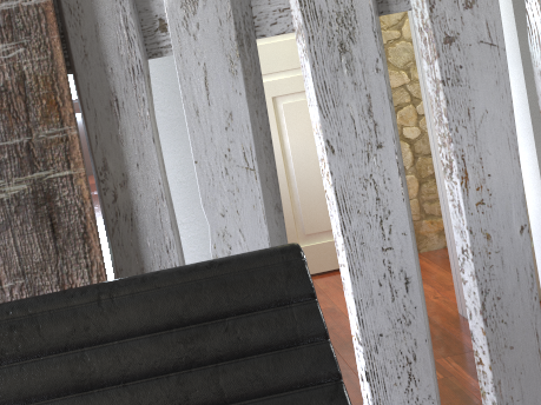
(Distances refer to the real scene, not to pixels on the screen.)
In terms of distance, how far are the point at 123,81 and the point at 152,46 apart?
0.24 ft

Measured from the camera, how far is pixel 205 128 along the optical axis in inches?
62.7

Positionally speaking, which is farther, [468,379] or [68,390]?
[468,379]

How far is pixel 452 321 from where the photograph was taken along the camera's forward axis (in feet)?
13.9

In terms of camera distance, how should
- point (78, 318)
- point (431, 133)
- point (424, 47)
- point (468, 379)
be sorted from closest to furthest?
1. point (78, 318)
2. point (424, 47)
3. point (468, 379)
4. point (431, 133)

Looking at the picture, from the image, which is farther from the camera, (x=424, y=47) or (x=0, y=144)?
(x=424, y=47)

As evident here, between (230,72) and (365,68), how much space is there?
0.70 feet

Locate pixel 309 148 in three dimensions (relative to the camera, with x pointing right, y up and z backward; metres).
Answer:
(0.19, 0.27, -5.19)

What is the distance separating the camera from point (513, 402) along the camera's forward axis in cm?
174

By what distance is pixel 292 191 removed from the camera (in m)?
5.21

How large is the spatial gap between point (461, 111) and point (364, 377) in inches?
17.6

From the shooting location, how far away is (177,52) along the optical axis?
1567 millimetres

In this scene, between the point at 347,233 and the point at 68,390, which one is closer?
the point at 68,390

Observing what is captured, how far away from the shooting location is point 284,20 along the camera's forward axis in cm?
161

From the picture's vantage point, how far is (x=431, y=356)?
1.71 meters

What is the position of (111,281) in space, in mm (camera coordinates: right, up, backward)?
(-195, -97, -1281)

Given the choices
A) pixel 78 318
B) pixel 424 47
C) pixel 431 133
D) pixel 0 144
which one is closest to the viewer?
pixel 78 318

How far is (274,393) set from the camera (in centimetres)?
130

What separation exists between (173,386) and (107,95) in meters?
0.49

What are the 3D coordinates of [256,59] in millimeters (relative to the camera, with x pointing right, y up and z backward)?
(-22, 221, -1603)

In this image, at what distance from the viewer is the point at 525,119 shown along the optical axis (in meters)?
3.22

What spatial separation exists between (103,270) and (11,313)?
308 mm

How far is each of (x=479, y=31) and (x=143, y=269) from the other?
2.10 ft
